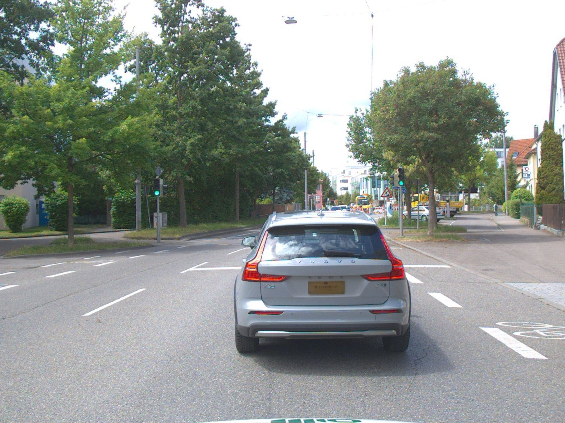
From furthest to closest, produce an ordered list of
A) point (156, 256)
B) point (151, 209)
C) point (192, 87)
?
point (151, 209) > point (192, 87) > point (156, 256)

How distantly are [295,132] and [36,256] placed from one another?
102ft

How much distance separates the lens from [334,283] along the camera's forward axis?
5.39 metres

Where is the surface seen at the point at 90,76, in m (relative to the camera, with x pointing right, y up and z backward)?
(-8.32, 5.58, -24.72)

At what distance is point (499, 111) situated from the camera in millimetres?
24528

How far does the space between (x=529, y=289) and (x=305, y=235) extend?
6331mm

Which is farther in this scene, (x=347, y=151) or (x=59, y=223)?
(x=347, y=151)

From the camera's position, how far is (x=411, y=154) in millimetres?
26779

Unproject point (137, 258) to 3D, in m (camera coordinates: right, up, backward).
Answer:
(-5.18, -1.61, -20.40)

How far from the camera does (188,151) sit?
106 ft

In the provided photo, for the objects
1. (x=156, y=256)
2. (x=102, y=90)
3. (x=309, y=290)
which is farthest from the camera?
(x=102, y=90)

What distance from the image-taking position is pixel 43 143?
25570 mm

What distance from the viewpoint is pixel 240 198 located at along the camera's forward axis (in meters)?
60.0

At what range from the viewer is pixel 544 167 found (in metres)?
39.8

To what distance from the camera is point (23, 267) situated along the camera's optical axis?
1817cm

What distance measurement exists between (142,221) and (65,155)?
19.4m

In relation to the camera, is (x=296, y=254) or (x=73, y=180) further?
(x=73, y=180)

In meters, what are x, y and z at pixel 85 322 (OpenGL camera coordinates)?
(-2.89, -1.55, -8.41)

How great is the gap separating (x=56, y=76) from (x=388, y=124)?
15.0 meters

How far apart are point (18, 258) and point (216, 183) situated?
32.5 m

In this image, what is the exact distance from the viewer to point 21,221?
3772cm

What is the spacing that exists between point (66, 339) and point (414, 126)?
63.3ft

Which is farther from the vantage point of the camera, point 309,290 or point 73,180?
point 73,180
